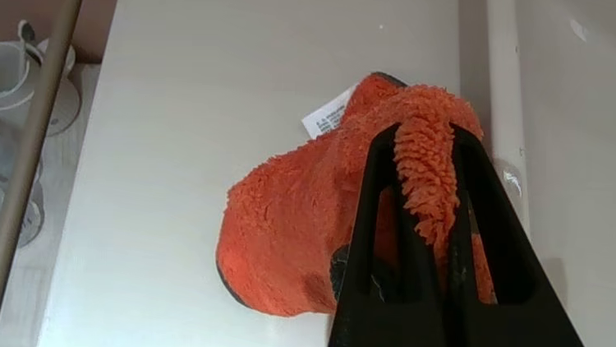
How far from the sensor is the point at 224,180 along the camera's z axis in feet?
1.004

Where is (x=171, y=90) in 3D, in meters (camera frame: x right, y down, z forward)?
(-0.080, -0.049, 0.327)

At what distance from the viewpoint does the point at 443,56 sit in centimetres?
32.7

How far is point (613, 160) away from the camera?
34.0 centimetres

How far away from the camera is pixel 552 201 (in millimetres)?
320

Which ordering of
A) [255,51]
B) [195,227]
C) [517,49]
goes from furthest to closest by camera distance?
[255,51] > [195,227] > [517,49]

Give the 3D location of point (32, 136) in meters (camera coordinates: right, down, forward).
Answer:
(-0.169, -0.023, 0.352)

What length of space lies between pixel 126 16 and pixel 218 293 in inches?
7.24

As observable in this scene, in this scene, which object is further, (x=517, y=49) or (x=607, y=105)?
(x=607, y=105)

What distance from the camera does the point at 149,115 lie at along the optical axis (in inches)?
12.66

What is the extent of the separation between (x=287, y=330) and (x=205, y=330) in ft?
0.135

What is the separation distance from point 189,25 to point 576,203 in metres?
0.271

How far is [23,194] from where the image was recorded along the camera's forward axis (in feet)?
1.116

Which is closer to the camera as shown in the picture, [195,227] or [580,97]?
[195,227]

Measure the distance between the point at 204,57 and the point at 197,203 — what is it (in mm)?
92

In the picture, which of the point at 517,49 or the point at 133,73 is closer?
the point at 517,49

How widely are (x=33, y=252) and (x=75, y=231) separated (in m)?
0.491

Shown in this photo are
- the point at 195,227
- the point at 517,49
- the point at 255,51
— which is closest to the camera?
the point at 517,49

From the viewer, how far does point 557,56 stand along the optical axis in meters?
0.342

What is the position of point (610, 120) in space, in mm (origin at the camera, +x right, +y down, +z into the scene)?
(210, -37, 347)

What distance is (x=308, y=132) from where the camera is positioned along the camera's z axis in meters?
0.316

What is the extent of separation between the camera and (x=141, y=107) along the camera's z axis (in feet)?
1.061

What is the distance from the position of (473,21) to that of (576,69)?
0.339 ft
